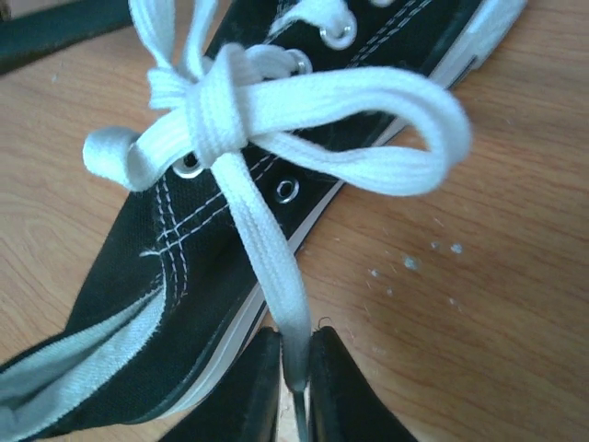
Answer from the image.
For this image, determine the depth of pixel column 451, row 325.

Approx. 115 mm

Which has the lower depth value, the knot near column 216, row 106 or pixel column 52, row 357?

The knot near column 216, row 106

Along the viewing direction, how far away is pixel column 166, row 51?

Approx. 85 mm

